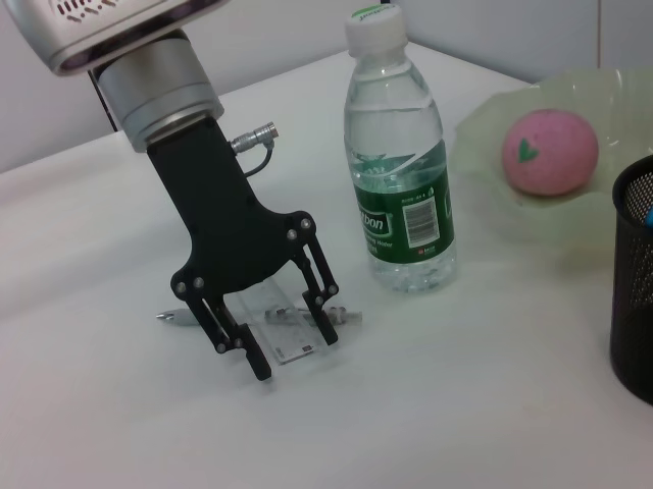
**Please tell me the depth of point <156, 280> as seen from the camera. Roughly is fine.**
50 centimeters

**Okay, point <141, 208> versus the ruler at pixel <288, 330>: which one's closer to the camera?**
the ruler at pixel <288, 330>

**By how much does the camera's distance to point <22, 224> exceed its distance to point <295, 474>? Roughly is fine.**
31 centimeters

